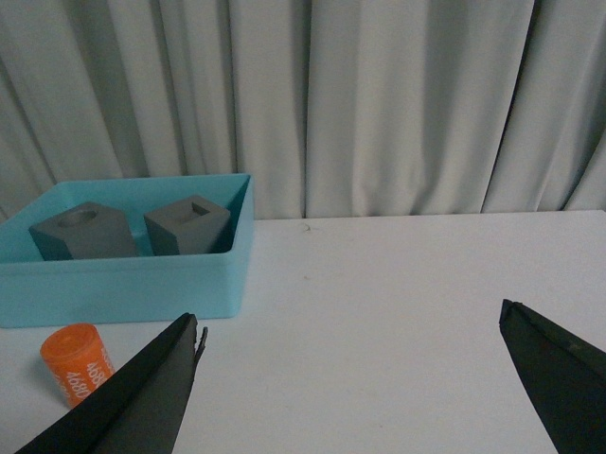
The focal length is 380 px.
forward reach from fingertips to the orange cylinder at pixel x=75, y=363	0.149 metres
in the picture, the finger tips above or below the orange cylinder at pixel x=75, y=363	Above
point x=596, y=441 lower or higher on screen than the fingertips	Lower
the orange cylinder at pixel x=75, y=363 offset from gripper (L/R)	Left 0.209 metres
